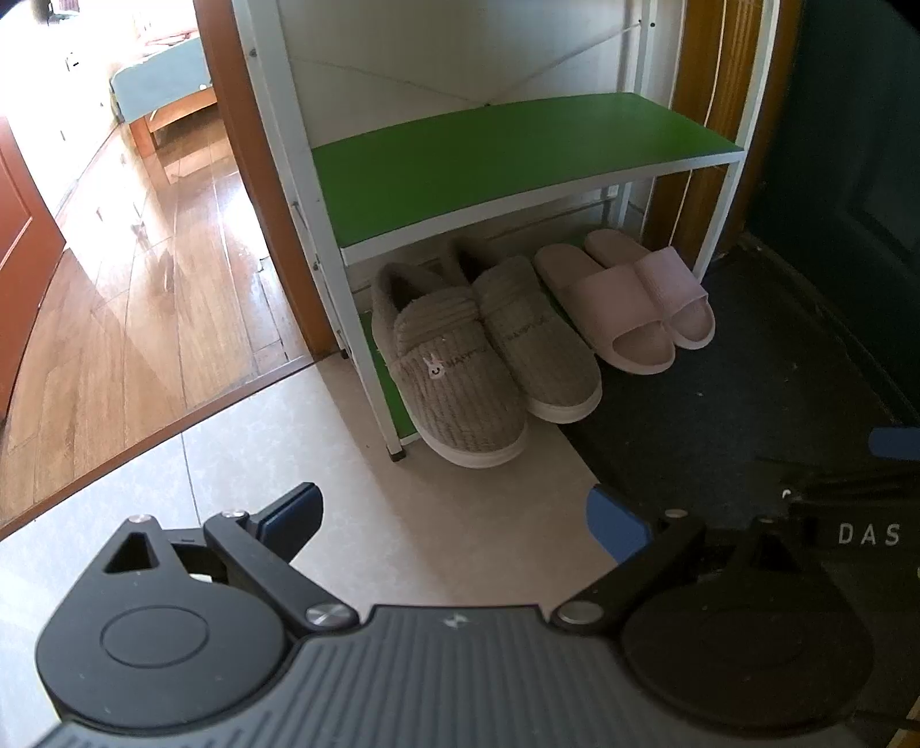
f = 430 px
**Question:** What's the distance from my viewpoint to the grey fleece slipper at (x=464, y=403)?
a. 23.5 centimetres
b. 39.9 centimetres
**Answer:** b.

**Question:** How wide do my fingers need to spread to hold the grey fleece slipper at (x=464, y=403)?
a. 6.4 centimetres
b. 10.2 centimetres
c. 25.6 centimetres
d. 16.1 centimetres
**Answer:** b.

